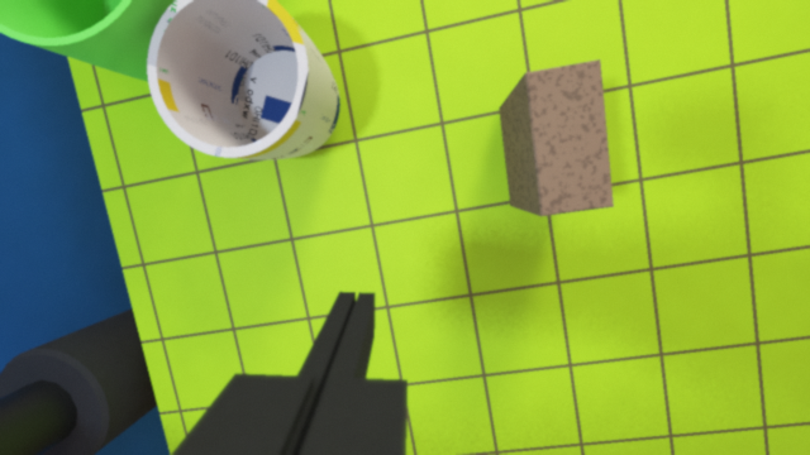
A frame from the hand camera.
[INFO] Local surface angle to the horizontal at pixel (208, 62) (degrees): 87 degrees
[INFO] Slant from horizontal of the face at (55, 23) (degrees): 89 degrees
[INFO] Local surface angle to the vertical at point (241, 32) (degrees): 4 degrees
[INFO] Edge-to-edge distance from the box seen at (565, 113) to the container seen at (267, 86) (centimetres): 9.5 centimeters
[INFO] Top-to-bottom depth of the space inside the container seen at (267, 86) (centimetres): 6.4 centimeters
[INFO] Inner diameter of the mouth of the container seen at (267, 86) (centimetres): 6.9 centimeters
